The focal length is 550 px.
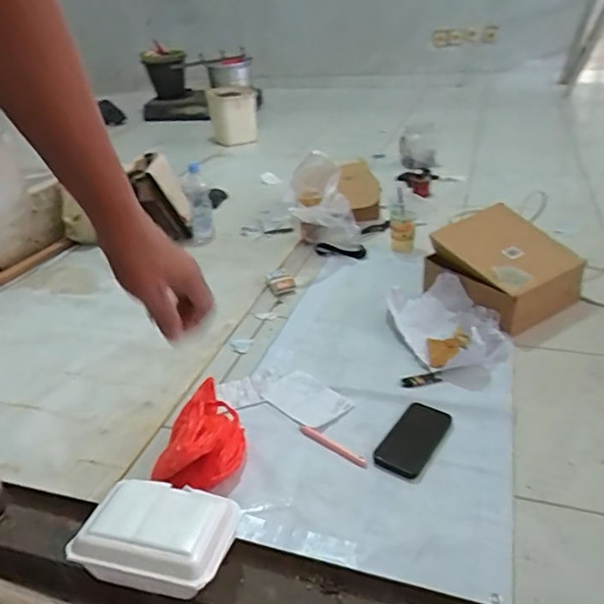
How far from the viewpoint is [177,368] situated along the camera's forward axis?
44.62 inches

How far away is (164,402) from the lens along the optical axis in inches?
41.48

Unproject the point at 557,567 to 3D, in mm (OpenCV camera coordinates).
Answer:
(330, 342, 709)

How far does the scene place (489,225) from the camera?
1264 mm

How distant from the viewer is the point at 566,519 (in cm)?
76.9

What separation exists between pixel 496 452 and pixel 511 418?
0.299 ft

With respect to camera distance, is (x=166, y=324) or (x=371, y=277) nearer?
(x=166, y=324)

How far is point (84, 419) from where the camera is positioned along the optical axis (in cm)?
102.7

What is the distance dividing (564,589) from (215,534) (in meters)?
0.44

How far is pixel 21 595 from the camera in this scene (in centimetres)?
69.3

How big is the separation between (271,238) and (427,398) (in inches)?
32.17

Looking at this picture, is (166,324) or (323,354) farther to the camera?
(323,354)

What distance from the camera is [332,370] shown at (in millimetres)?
1096

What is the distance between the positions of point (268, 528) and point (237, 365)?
1.340 ft

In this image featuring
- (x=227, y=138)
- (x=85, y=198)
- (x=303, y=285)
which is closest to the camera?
(x=85, y=198)

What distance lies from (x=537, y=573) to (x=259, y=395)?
53.5 centimetres

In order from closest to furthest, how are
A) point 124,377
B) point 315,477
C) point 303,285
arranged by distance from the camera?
point 315,477, point 124,377, point 303,285

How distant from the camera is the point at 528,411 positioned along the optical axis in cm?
97.3

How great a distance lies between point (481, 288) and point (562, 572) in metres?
0.59

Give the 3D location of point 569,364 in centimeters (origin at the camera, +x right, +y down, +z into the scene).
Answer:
(52.2, 12.2, 107.1)

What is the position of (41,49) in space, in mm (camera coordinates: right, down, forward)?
(-177, -172, 369)

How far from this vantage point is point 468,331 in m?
1.07

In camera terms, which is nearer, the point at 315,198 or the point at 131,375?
the point at 131,375
